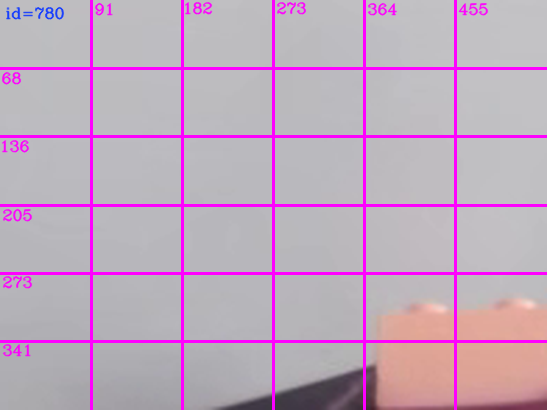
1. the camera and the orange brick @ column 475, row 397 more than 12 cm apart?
no
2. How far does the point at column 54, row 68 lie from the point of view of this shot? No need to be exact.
15 cm
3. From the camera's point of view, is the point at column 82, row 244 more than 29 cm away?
no
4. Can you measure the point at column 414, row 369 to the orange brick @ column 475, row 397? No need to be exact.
1 cm
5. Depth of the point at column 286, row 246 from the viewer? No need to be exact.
15 cm
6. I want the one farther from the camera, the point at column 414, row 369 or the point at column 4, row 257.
the point at column 4, row 257
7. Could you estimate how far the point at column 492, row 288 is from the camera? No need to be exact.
15 cm
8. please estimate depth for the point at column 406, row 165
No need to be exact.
14 cm
